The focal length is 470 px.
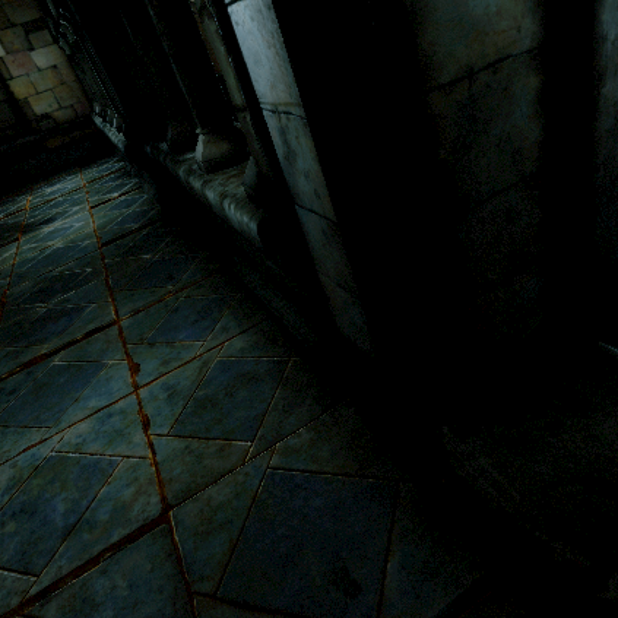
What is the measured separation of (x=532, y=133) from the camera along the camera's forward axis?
4.50 ft

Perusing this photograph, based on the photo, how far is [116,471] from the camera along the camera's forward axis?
228cm

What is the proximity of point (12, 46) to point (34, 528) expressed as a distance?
10.1 m

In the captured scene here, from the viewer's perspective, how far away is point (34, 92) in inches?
369

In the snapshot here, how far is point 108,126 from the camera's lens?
6695mm

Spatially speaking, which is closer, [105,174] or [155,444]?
[155,444]

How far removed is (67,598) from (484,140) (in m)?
2.19

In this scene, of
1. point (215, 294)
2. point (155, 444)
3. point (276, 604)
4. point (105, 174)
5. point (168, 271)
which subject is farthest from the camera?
point (105, 174)

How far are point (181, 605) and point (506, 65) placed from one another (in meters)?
2.01

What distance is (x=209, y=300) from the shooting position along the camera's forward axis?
3397mm

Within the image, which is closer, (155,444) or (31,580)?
(31,580)

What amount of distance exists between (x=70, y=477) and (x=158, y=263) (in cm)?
222

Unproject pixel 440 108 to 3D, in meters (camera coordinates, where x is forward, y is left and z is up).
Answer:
(1.20, -0.34, 0.52)

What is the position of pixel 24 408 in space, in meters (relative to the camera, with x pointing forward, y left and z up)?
(2.97, 1.77, -0.61)

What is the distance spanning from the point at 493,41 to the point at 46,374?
3.25 meters

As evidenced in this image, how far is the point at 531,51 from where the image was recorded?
1.25 metres

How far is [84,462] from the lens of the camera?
240 cm

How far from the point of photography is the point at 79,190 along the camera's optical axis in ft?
26.7

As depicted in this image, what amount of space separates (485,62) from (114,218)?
213 inches

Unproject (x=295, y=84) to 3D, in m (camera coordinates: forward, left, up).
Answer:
(1.33, 0.04, 0.65)

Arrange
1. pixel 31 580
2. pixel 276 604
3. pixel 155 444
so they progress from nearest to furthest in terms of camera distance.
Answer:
pixel 276 604 → pixel 31 580 → pixel 155 444

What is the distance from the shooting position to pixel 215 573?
1.67m

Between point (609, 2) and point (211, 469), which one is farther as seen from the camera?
point (211, 469)
